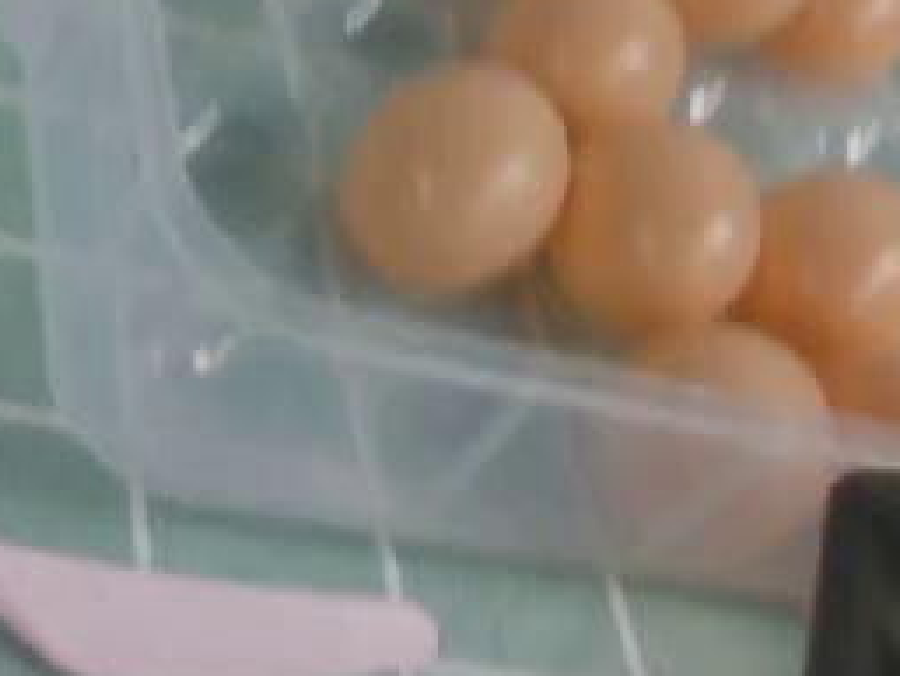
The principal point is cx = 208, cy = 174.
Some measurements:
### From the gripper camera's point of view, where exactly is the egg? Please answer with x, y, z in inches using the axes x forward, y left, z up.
(15.6, -1.8, 0.0)

